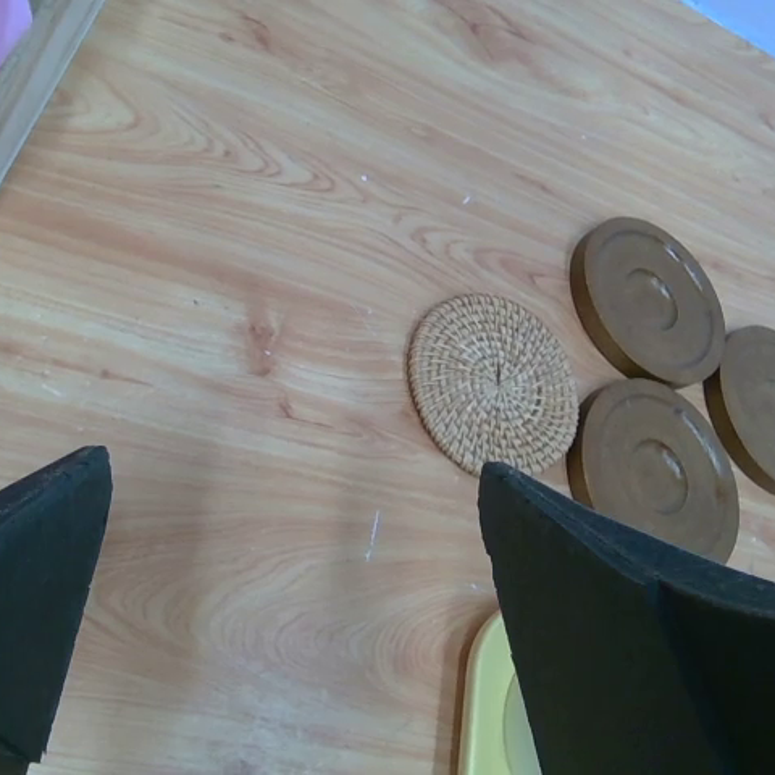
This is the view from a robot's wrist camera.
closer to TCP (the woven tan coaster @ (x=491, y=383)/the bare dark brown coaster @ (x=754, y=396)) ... The woven tan coaster
